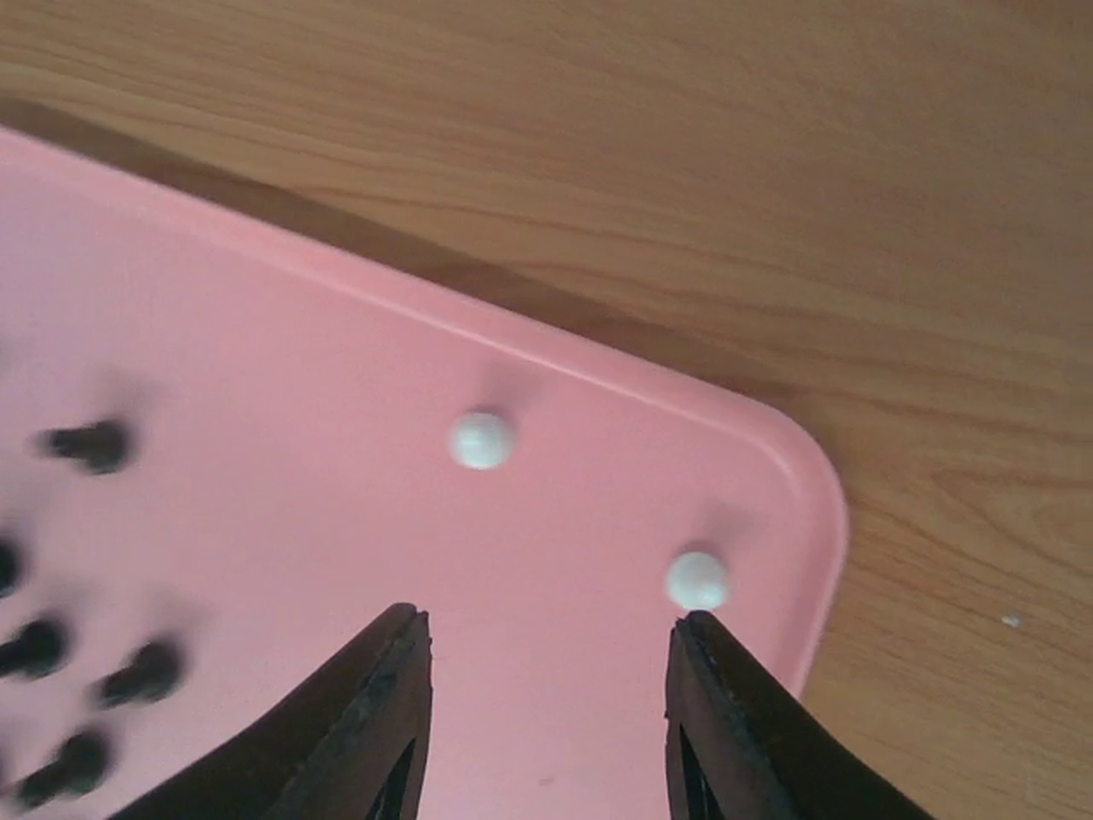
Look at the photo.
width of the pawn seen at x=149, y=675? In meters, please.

About 0.012m, judging by the image.

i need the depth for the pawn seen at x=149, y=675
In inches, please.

It's 7.0in away.

